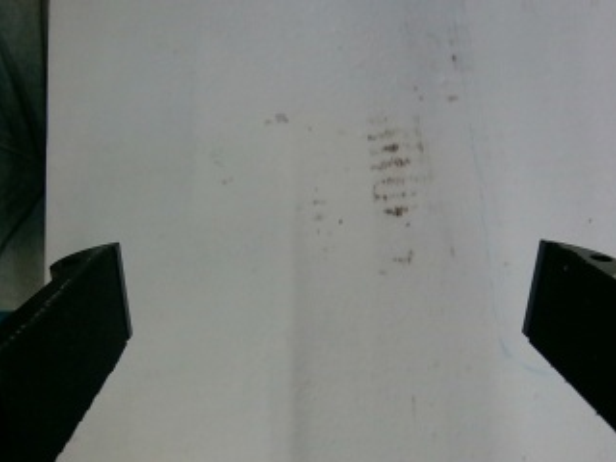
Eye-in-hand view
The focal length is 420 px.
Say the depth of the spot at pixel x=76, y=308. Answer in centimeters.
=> Around 7.5 centimeters.
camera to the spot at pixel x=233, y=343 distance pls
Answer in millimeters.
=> Around 273 millimeters.
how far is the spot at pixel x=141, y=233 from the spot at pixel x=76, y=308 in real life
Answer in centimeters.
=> Looks like 21.2 centimeters.
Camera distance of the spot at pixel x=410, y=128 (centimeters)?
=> It's roughly 30.5 centimeters from the lens.
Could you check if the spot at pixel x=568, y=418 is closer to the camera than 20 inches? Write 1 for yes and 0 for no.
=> 1
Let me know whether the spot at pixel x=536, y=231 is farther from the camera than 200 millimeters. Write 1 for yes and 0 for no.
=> 1
